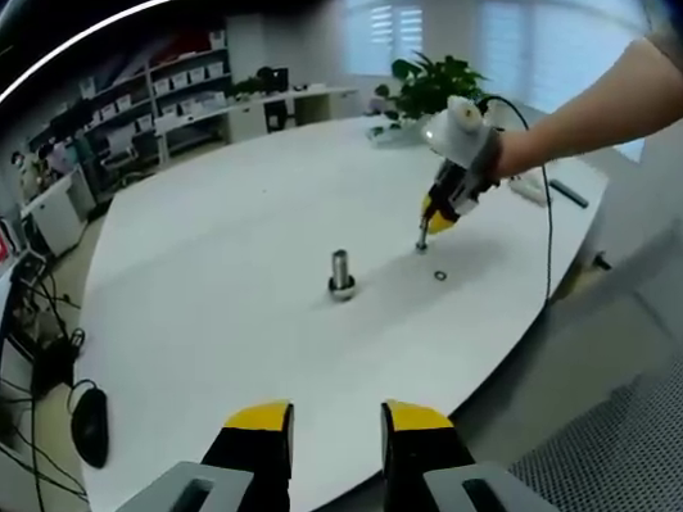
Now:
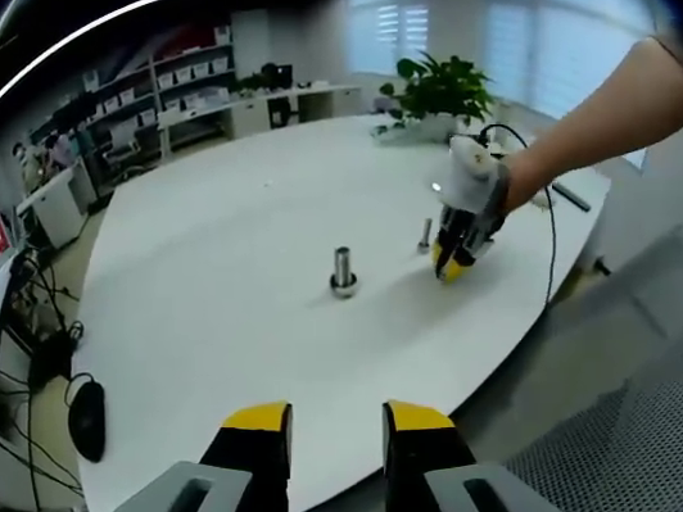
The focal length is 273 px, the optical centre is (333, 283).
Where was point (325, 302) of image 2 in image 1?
[324, 305]
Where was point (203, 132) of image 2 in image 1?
[200, 137]
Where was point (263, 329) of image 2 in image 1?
[263, 333]
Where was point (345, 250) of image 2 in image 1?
[343, 253]
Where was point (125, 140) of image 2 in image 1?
[122, 146]
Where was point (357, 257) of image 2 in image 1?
[354, 259]
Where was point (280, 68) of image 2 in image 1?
[276, 72]
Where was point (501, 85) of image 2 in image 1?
[496, 83]
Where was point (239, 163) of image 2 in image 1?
[236, 168]
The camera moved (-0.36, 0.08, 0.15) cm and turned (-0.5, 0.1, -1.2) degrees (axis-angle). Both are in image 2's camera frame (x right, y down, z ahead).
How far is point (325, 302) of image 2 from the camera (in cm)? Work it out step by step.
In image 1: (324, 305)
Lens distortion: small
Without the rotation = (324, 305) rotated by (0.5, -0.1, 1.2) degrees = (323, 302)
Disparity in x = 323 - 325 = -2 px, too small to triangulate
Estimated depth: about 35.9 cm
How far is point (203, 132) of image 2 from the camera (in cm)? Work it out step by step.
In image 1: (200, 137)
Lens distortion: too large to triangulate
Estimated depth: about 383.5 cm
